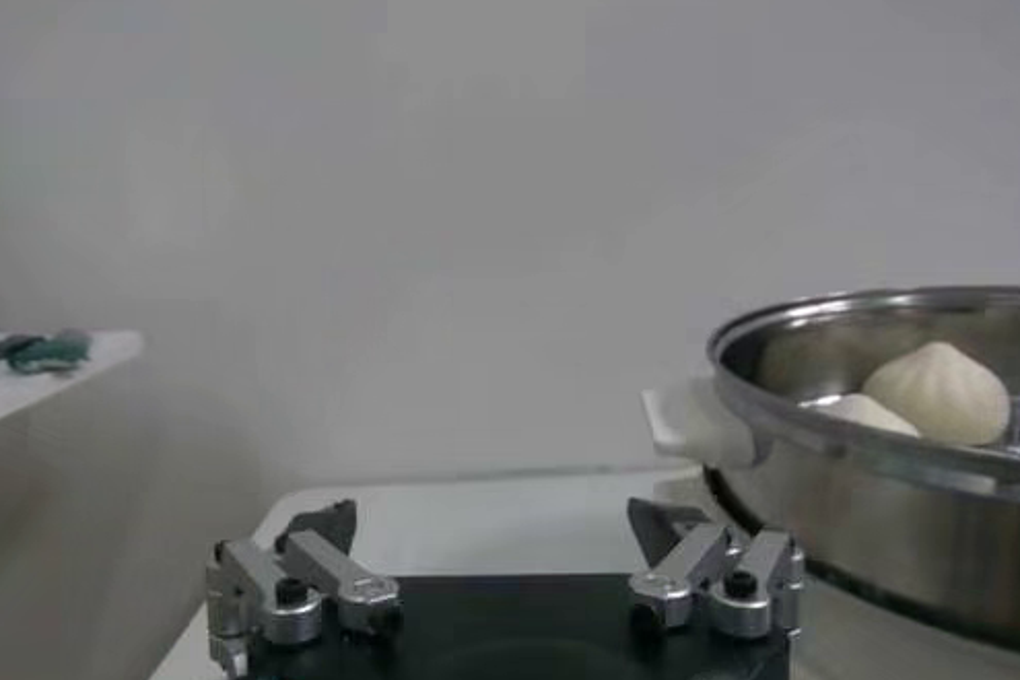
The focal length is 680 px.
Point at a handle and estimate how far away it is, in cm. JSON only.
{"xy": [697, 431], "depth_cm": 33.0}
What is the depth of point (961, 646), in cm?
24.2
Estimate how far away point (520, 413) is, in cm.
72.8
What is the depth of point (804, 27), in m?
0.603
